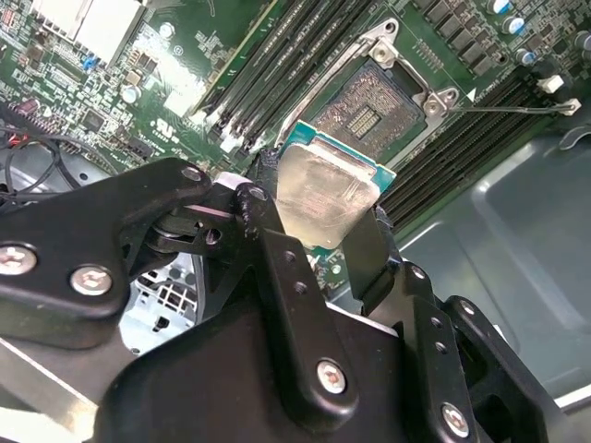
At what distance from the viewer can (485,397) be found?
0.09 meters

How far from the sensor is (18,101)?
0.23 metres

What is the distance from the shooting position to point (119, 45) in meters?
0.20

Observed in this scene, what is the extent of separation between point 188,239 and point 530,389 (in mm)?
96

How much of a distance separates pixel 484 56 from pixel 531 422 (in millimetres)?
191

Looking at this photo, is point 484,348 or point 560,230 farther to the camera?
point 560,230

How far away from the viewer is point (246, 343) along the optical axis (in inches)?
2.69

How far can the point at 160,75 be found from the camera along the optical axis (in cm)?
21.7

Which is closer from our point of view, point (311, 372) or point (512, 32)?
point (311, 372)

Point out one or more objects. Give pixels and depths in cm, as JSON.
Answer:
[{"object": "socket", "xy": [362, 114], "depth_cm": 22.6}, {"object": "thin lever", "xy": [508, 110], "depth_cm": 22.0}]

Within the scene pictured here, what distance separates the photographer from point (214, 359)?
0.06m

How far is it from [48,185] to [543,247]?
31.3 cm

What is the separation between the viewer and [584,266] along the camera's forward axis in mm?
171

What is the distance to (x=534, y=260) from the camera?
0.629 ft

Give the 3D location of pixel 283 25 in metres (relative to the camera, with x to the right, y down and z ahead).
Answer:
(-0.006, -0.106, 0.198)

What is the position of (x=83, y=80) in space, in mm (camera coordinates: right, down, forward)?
(-127, -84, 219)

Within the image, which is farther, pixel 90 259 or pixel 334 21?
pixel 334 21

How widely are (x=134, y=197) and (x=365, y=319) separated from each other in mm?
63
